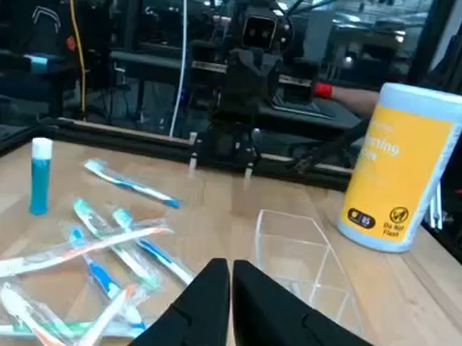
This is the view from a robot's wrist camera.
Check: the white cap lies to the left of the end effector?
Yes.
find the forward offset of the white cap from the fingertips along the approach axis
Approximately 0.353 m.
